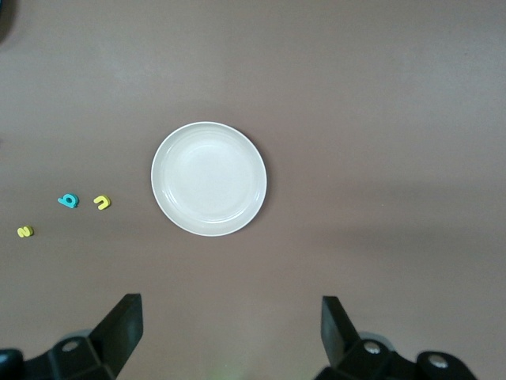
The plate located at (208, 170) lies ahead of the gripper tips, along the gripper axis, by 0.383 metres.
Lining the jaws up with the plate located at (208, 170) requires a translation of 0.067 metres to the left and 0.052 metres up.
